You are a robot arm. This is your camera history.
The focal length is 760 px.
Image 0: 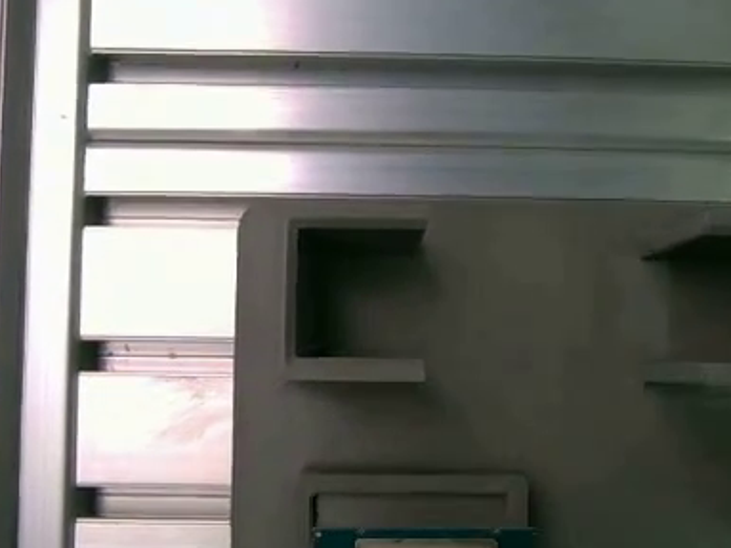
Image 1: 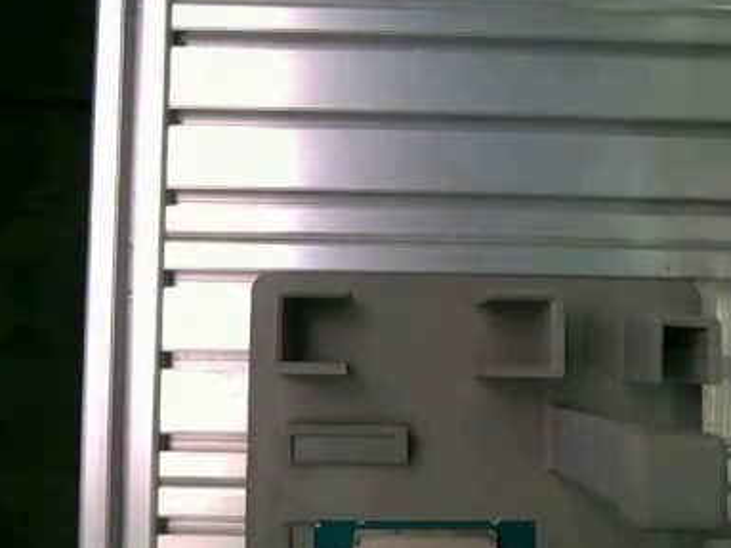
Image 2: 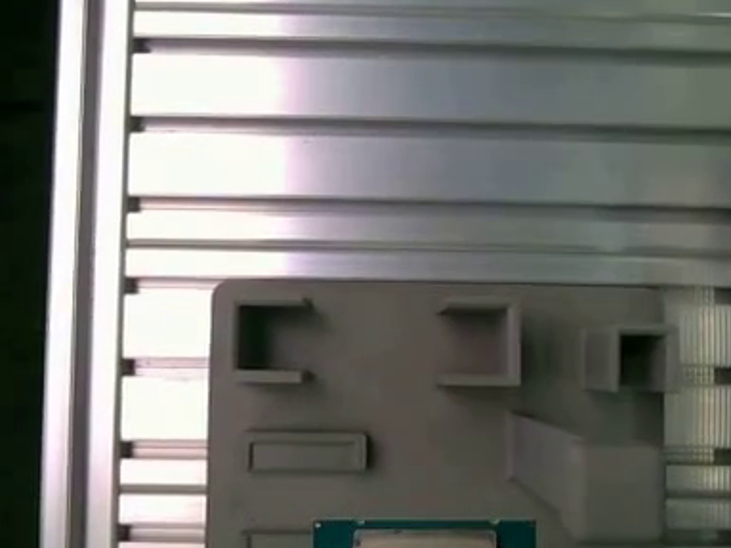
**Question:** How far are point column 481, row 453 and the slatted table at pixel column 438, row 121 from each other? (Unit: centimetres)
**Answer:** 16.4 centimetres

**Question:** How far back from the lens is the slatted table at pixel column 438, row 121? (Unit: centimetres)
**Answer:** 38.1 centimetres

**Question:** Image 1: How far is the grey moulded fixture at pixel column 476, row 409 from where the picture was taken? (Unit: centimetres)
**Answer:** 35.8 centimetres

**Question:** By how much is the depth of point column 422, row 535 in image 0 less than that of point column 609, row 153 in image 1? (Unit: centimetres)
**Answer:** 22.2 centimetres

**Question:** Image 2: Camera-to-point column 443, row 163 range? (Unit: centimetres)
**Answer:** 37.8 centimetres

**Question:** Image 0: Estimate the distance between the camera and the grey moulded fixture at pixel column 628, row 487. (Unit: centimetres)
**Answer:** 19.7 centimetres

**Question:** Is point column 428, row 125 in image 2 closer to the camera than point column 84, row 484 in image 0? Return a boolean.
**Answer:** false

